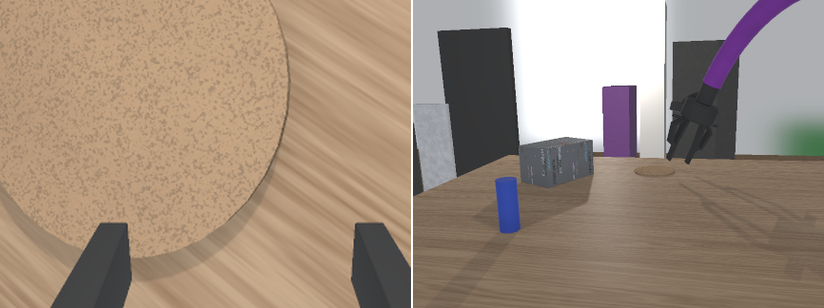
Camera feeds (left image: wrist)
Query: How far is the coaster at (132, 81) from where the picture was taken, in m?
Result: 0.154 m
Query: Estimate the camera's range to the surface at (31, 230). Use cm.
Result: 17.4 cm
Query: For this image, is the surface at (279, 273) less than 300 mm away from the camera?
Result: yes
